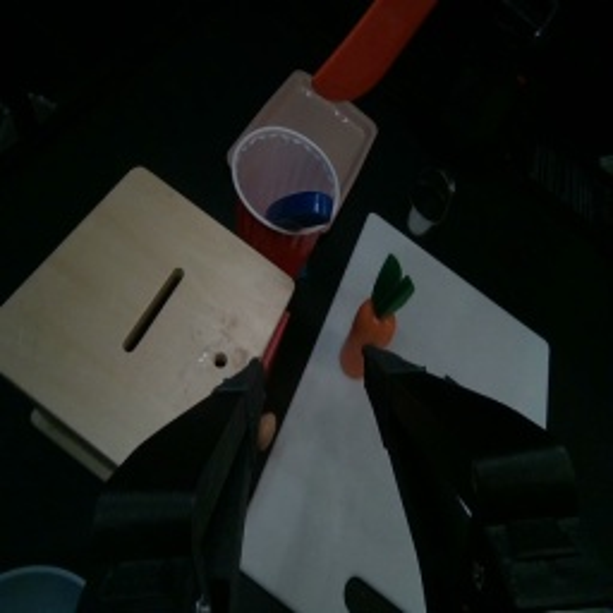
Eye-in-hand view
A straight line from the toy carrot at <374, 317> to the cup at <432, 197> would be 23.5 cm long.
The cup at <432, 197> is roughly 4.9 cm across.
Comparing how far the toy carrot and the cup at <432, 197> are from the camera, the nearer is the toy carrot.
